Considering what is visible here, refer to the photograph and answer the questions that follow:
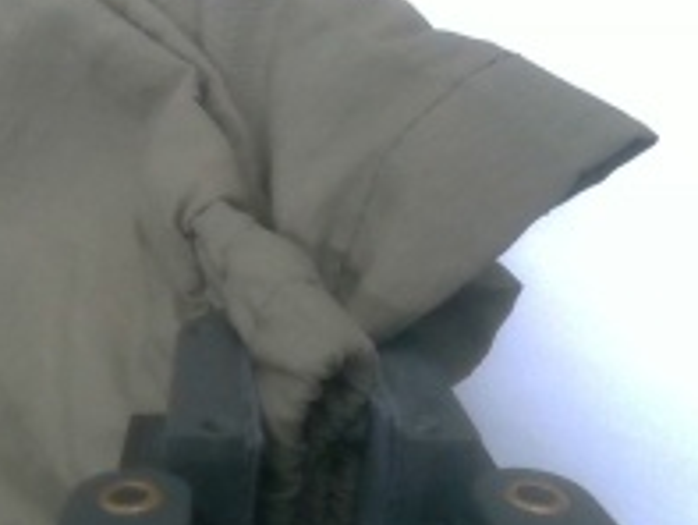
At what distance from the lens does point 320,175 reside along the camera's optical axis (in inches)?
4.58

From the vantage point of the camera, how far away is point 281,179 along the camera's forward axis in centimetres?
12.1

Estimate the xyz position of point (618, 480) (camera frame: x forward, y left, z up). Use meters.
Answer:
(0.167, -0.055, -0.046)

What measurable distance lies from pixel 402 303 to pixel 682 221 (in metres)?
0.110

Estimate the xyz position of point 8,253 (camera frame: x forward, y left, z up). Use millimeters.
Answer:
(171, 79, 2)

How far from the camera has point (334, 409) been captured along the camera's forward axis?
8.9 cm

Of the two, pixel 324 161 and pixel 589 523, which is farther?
pixel 324 161

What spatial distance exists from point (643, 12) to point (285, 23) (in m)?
0.110

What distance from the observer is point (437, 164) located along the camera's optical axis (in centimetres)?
10.7

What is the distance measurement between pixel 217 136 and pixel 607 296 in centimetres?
9.9

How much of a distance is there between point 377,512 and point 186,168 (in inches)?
2.70

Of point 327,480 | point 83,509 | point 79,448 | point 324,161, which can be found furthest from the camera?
point 79,448

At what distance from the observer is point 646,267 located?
185mm

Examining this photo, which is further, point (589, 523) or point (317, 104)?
point (317, 104)

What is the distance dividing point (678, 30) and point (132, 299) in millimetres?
148

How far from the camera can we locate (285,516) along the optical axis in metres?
0.085

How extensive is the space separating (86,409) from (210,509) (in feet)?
0.288

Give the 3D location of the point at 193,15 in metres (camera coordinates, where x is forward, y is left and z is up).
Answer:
(0.162, 0.033, 0.051)

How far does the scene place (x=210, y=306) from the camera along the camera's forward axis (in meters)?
0.114

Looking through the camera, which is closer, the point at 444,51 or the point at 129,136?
the point at 444,51

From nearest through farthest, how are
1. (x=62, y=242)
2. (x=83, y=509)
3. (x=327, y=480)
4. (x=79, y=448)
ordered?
(x=83, y=509), (x=327, y=480), (x=79, y=448), (x=62, y=242)

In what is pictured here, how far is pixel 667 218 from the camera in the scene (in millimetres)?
189

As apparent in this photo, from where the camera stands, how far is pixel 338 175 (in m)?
0.114
